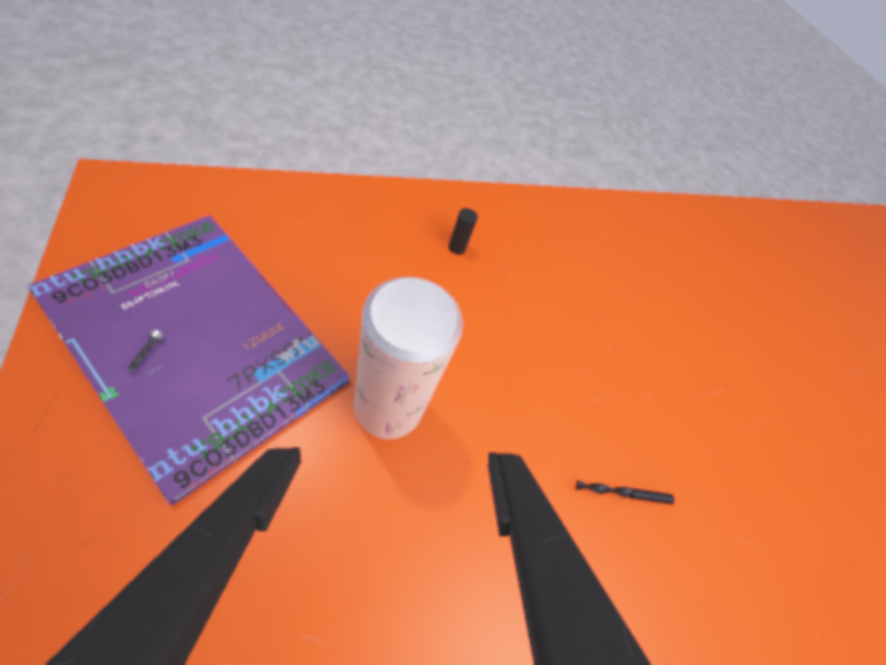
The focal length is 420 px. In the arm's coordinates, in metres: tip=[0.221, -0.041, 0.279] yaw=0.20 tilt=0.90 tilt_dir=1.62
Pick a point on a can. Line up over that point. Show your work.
Can: pixel (402, 354)
Spot straight below the gripper: (358, 539)
Error right in the image ≈ 0.006 m
Error up in the image ≈ 0.070 m
Image right, in the arm's axes = (cos(yaw), sin(yaw)) = (cos(0.20), sin(0.20)) = (0.980, 0.199)
Image up, in the arm's axes = (-sin(yaw), cos(yaw)) = (-0.199, 0.980)
Move = error right × image right + error up × image up = 0.006 × (0.980, 0.199) + 0.070 × (-0.199, 0.980) = (-0.008, 0.070) m
Goal = tip + move = (0.221, -0.041) + (-0.008, 0.070) = (0.213, 0.029) m
Distance to move = √((-0.008)² + 0.070²) = 0.070 m
Already lined up (within 0.02 m)? 0.070 ≥ 0.02, so no
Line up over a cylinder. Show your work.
Cylinder: pixel (462, 231)
Spot straight below the gripper: (358, 539)
Error right in the image ≈ 0.063 m
Error up in the image ≈ 0.263 m
Image right, in the arm's axes = (cos(yaw), sin(yaw)) = (cos(0.20), sin(0.20)) = (0.980, 0.199)
Image up, in the arm's axes = (-sin(yaw), cos(yaw)) = (-0.199, 0.980)
Move = error right × image right + error up × image up = 0.063 × (0.980, 0.199) + 0.263 × (-0.199, 0.980) = (0.009, 0.270) m
Goal = tip + move = (0.221, -0.041) + (0.009, 0.270) = (0.230, 0.229) m
Distance to move = √(0.009² + 0.270²) = 0.270 m
Already lined up (within 0.02 m)? 0.270 ≥ 0.02, so no
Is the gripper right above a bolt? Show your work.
Bolt: pixel (146, 348)
Spot straight below the gripper: (358, 539)
Error right in the image ≈ -0.163 m
Error up in the image ≈ 0.113 m
Image right, in the arm's axes = (cos(yaw), sin(yaw)) = (cos(0.20), sin(0.20)) = (0.980, 0.199)
Image up, in the arm's axes = (-sin(yaw), cos(yaw)) = (-0.199, 0.980)
Move = error right × image right + error up × image up = -0.163 × (0.980, 0.199) + 0.113 × (-0.199, 0.980) = (-0.182, 0.078) m
Goal = tip + move = (0.221, -0.041) + (-0.182, 0.078) = (0.039, 0.037) m
Distance to move = √((-0.182)² + 0.078²) = 0.198 m
Lined up (within 0.02 m)? 0.198 ≥ 0.02, so no
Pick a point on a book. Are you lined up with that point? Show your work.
Book: pixel (205, 357)
Spot straight below the gripper: (358, 539)
Error right in the image ≈ -0.127 m
Error up in the image ≈ 0.114 m
Image right, in the arm's axes = (cos(yaw), sin(yaw)) = (cos(0.20), sin(0.20)) = (0.980, 0.199)
Image up, in the arm's axes = (-sin(yaw), cos(yaw)) = (-0.199, 0.980)
Move = error right × image right + error up × image up = -0.127 × (0.980, 0.199) + 0.114 × (-0.199, 0.980) = (-0.147, 0.086) m
Goal = tip + move = (0.221, -0.041) + (-0.147, 0.086) = (0.074, 0.045) m
Distance to move = √((-0.147)² + 0.086²) = 0.170 m
Lined up (within 0.02 m)? 0.170 ≥ 0.02, so no
